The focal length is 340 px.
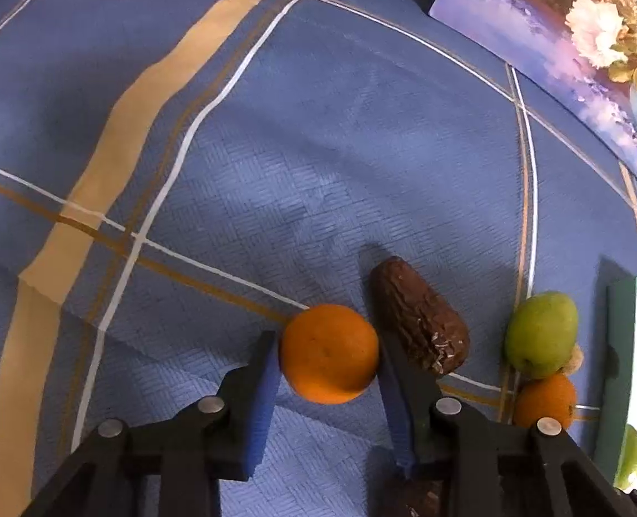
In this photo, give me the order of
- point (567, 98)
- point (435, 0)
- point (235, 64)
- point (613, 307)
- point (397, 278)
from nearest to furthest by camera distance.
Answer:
point (397, 278), point (235, 64), point (613, 307), point (435, 0), point (567, 98)

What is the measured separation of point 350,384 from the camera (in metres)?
0.108

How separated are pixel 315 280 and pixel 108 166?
0.350 ft

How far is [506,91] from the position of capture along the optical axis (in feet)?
0.752

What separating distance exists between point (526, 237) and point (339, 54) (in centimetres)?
16.4

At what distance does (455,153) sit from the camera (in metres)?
0.184

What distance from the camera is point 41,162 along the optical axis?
0.391 ft

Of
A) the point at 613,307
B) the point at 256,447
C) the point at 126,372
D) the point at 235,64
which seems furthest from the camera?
the point at 613,307

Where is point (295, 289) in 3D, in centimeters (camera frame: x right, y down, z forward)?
(-0.9, 1.3, 13.7)

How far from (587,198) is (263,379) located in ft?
0.949

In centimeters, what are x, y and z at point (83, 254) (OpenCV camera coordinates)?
(-9.7, -0.1, 11.6)

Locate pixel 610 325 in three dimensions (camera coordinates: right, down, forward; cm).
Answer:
(22.2, 5.3, 18.6)

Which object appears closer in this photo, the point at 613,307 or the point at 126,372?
the point at 126,372

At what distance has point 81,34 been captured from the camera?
0.472 ft

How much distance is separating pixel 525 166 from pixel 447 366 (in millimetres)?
164

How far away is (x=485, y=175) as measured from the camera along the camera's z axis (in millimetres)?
187

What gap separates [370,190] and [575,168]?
0.215 metres

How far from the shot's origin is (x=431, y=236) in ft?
0.532

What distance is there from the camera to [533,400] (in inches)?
5.26

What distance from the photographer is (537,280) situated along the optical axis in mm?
176

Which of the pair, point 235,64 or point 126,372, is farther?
point 235,64

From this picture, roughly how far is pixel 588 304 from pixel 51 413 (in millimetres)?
315
